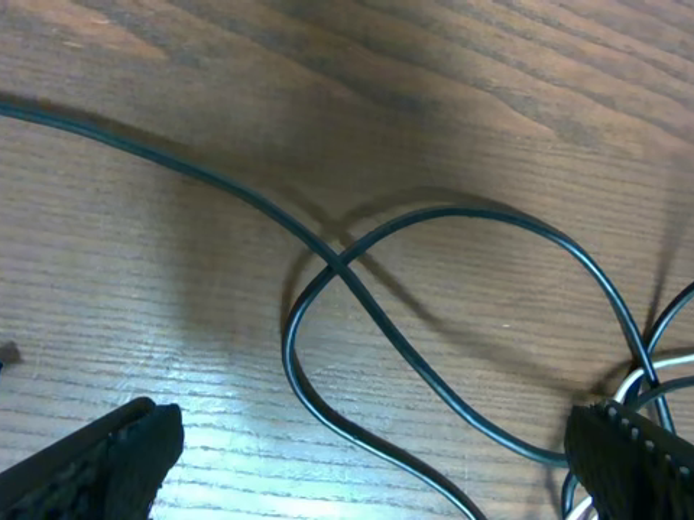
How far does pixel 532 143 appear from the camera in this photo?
7.79 inches

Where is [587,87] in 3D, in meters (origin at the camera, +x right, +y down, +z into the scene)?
(0.107, -0.077, 0.202)

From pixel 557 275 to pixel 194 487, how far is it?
0.556ft

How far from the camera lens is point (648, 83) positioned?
20.7cm

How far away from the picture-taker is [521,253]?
0.647 ft

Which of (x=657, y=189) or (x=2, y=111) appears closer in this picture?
(x=2, y=111)

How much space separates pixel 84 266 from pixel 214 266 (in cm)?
4.4

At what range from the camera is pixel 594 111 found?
20.3 cm

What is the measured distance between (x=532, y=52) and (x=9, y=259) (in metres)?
0.218

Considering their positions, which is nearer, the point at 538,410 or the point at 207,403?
the point at 207,403

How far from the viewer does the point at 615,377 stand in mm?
204

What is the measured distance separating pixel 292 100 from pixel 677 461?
164mm

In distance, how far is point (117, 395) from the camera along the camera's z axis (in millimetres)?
174

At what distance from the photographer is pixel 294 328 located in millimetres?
181

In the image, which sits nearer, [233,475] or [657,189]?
[233,475]

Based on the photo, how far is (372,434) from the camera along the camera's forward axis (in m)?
0.187

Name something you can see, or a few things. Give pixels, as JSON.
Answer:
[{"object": "black cables", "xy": [340, 270]}]

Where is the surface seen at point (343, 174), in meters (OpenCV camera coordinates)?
(-0.001, -0.034, 0.186)
